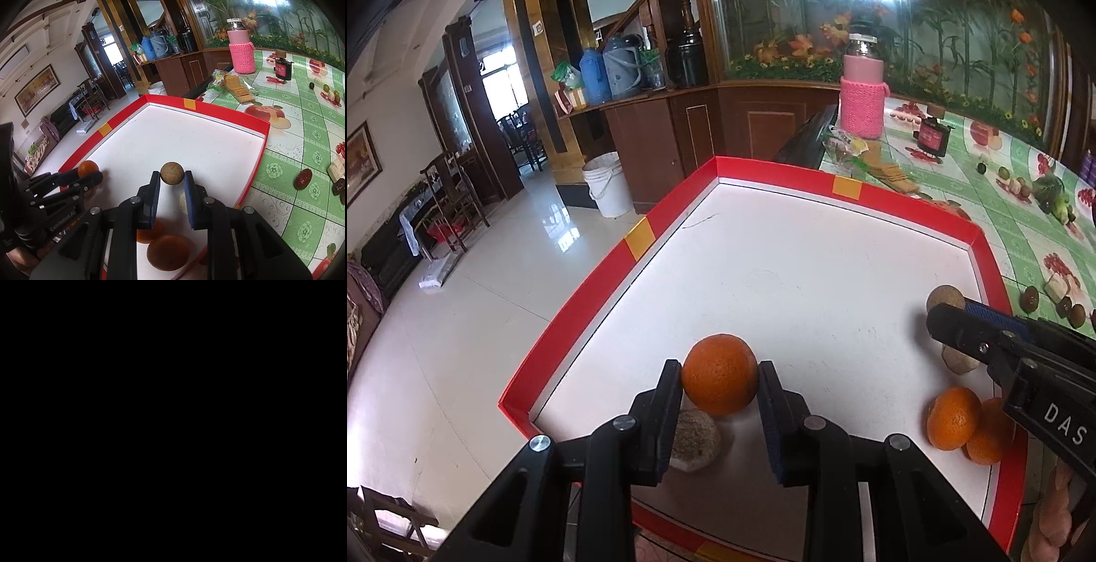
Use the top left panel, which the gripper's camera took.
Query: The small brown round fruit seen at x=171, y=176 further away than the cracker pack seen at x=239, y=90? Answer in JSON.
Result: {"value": false}
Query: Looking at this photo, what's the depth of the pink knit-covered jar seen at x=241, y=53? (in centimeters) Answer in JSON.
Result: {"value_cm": 28}
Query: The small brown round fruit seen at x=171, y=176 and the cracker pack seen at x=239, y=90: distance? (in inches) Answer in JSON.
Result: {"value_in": 9}
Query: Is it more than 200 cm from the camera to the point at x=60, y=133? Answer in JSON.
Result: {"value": true}
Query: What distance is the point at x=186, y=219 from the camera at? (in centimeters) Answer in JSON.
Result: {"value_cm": 11}
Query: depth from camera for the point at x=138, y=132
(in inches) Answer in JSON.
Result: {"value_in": 9}
